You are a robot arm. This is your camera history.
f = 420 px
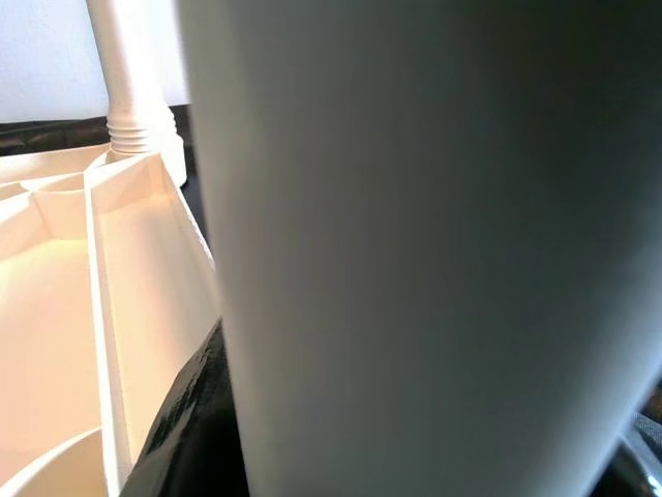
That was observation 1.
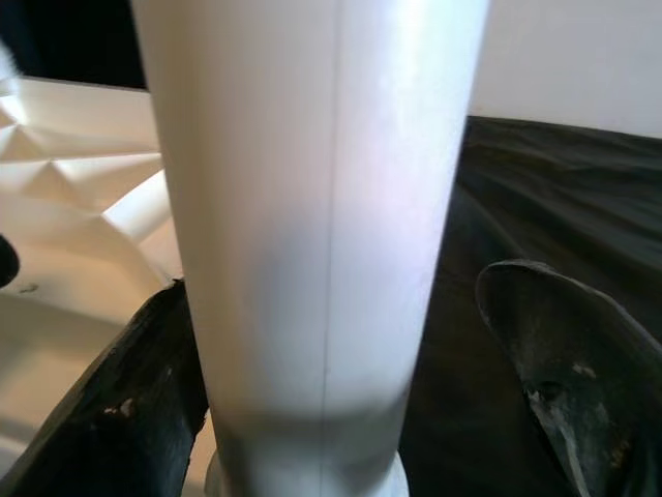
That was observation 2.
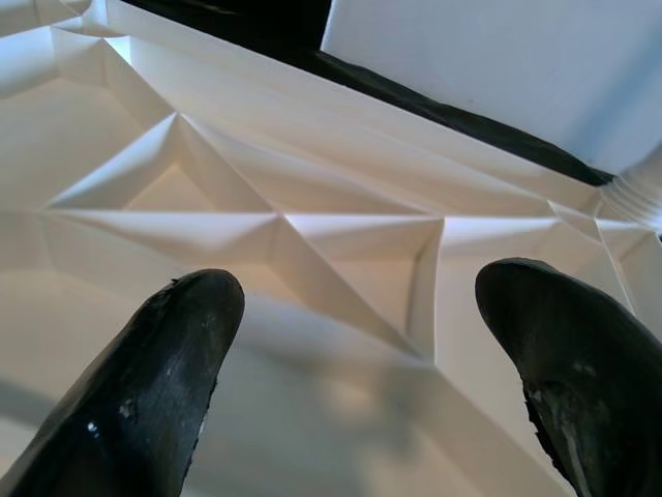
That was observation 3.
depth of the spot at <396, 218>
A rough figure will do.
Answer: 209 millimetres.
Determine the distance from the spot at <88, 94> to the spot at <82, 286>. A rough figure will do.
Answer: 148 millimetres.
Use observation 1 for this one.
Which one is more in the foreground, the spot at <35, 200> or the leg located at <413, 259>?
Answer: The leg located at <413, 259>.
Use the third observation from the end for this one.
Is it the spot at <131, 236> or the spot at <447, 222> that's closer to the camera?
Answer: The spot at <447, 222>.
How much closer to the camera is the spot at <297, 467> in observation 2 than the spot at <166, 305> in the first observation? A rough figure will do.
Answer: 144 millimetres.
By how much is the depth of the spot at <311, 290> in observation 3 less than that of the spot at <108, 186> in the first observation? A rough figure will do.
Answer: 108 millimetres.
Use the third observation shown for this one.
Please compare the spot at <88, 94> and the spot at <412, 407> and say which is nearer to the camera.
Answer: The spot at <412, 407>.
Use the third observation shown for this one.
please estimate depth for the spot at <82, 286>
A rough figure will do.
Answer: 151 millimetres.
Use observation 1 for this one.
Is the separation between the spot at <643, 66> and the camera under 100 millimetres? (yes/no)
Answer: Yes.
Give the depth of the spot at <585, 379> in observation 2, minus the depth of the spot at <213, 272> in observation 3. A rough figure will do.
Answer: -30 millimetres.
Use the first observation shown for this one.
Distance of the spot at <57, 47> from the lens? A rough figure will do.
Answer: 429 millimetres.
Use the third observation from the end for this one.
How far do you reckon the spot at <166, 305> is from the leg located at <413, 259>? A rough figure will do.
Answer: 185 millimetres.
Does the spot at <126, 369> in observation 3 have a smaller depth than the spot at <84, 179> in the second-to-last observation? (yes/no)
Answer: Yes.
